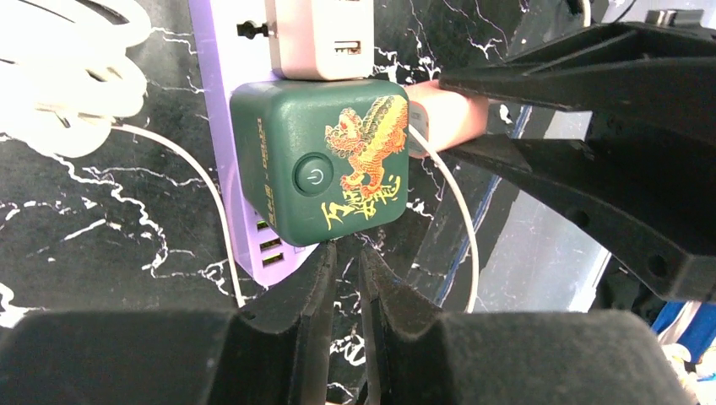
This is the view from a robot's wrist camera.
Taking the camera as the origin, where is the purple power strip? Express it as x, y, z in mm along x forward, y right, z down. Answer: (149, -48, -59)
